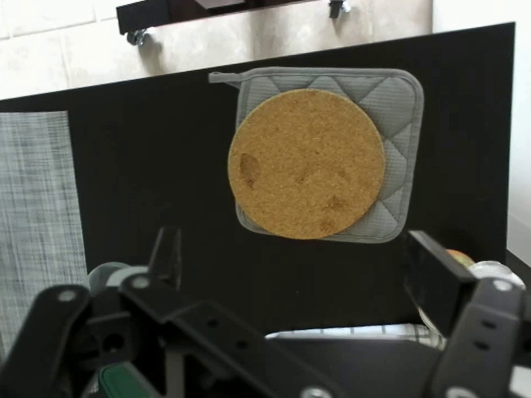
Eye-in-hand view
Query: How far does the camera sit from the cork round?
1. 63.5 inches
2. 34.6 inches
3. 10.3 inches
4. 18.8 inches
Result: 4.
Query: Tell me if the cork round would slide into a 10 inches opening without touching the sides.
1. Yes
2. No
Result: 1.
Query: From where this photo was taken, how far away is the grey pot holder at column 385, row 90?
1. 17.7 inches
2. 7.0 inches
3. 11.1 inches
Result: 1.
